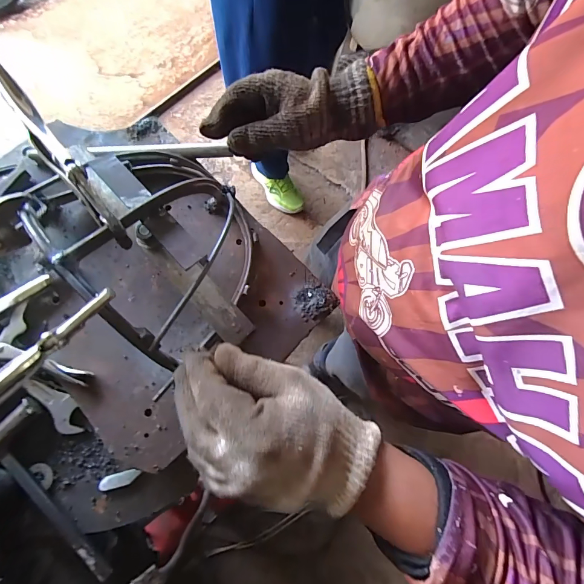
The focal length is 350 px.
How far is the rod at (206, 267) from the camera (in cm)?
32.7
